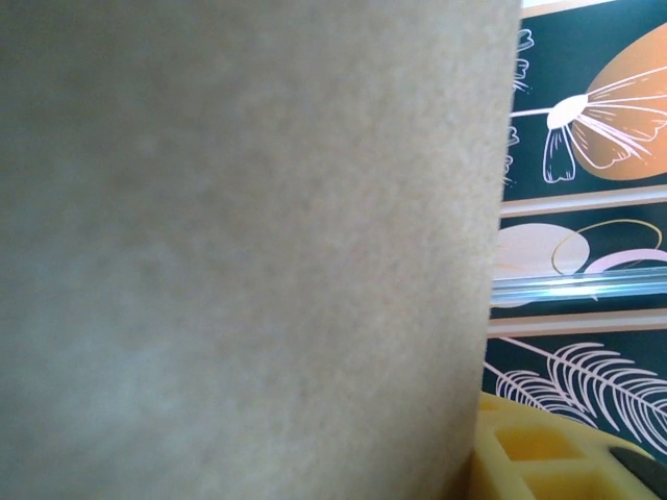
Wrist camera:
Depth estimate for the spot at (540, 15), please. Give it in m. Leave out the unit.
0.447
how far between the spot at (604, 288) and the spot at (626, 297)
Give it in m. Leave out the unit.
0.044
If you stretched a string from the spot at (511, 345) straight to the spot at (540, 15), how long would it be? Give it in m. Leave out the unit.
0.618
Figure out whether the spot at (511, 345) or the spot at (566, 211) is nearer the camera.
spot at (566, 211)
